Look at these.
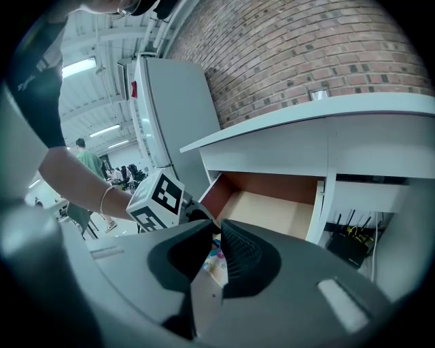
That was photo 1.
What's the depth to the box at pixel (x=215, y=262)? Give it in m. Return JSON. {"result_m": 0.221}
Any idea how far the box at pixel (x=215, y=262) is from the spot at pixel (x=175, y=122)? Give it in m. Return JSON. {"result_m": 0.746}
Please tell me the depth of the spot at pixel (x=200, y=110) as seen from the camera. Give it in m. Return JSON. {"result_m": 0.741}
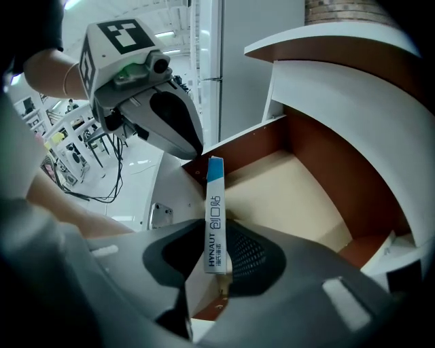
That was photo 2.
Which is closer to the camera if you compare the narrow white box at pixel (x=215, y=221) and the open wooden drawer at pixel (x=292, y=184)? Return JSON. {"result": "narrow white box"}
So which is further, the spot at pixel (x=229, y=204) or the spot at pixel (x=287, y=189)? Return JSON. {"result": "spot at pixel (x=229, y=204)"}
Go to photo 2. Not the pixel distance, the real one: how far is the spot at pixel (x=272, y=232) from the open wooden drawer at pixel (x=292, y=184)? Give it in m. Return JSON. {"result_m": 0.191}
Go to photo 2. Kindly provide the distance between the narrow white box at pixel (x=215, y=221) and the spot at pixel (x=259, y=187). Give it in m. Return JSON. {"result_m": 0.170}
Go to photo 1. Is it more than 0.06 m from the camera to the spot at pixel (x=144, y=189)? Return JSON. {"result": true}
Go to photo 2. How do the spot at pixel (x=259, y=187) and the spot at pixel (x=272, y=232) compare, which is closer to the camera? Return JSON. {"result": "spot at pixel (x=272, y=232)"}
